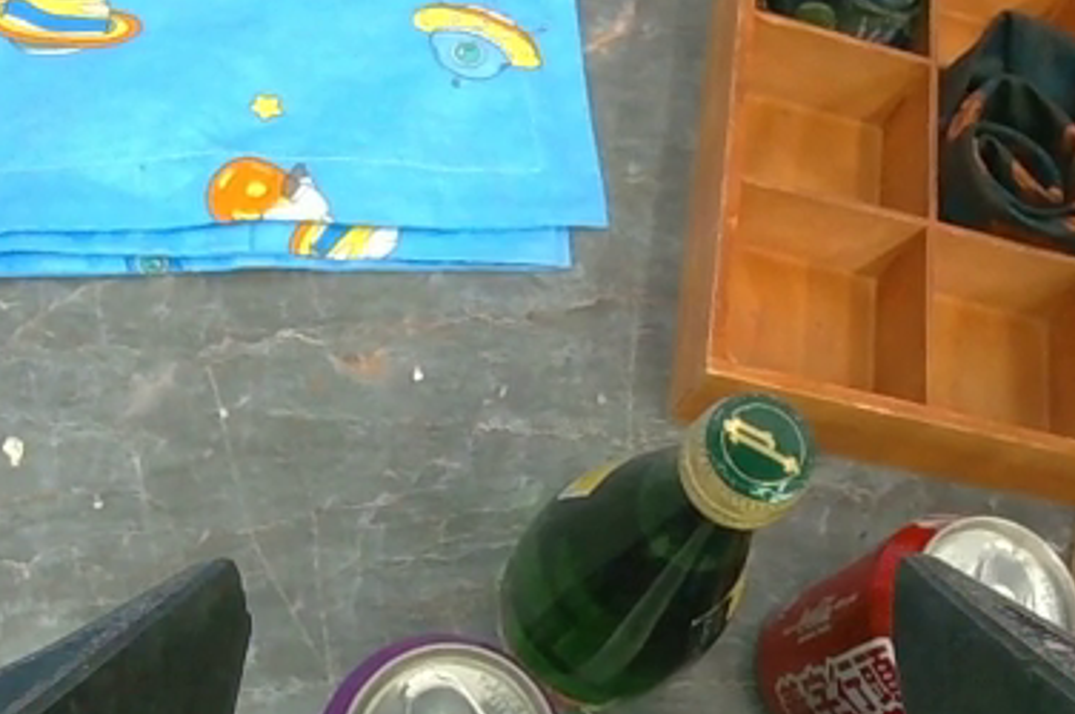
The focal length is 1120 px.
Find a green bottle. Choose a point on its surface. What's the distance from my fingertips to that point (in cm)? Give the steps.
Where the fingertips would meet: at (562, 584), depth ≈ 14.9 cm
Green bottle: at (638, 572), depth ≈ 28.1 cm
Ahead = object depth − fingertip depth = 28.1 − 14.9 = 13.2 cm
Right of the fingertips ≈ 1.7 cm
Down from the fingertips ≈ 1.4 cm
Straight-line distance = √(ahead² + right² + down²) = √(13.2² + 1.7² + 1.4²) = 13.4 cm
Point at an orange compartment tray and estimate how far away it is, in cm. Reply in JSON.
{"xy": [790, 304], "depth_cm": 47.0}
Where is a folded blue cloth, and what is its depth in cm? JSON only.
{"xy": [224, 69], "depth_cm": 44.2}
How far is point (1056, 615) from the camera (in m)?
0.321
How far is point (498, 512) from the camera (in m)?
0.413
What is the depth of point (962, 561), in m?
0.321
